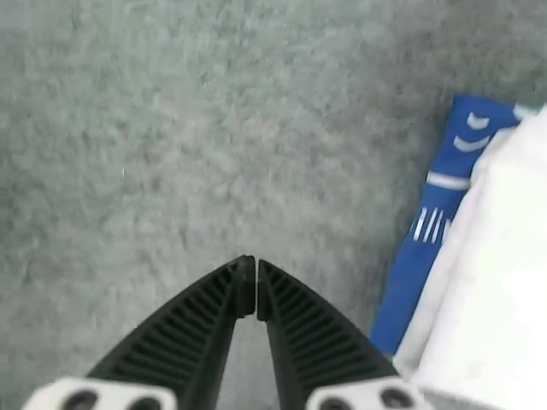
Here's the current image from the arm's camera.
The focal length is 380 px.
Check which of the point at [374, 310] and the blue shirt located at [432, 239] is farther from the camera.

The point at [374, 310]

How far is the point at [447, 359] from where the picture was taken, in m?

0.211 m

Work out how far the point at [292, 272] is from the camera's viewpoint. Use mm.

258 mm

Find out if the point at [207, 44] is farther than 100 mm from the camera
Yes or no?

Yes

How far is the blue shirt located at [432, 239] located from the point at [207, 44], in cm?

17.6 cm

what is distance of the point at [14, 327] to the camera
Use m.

0.263 m

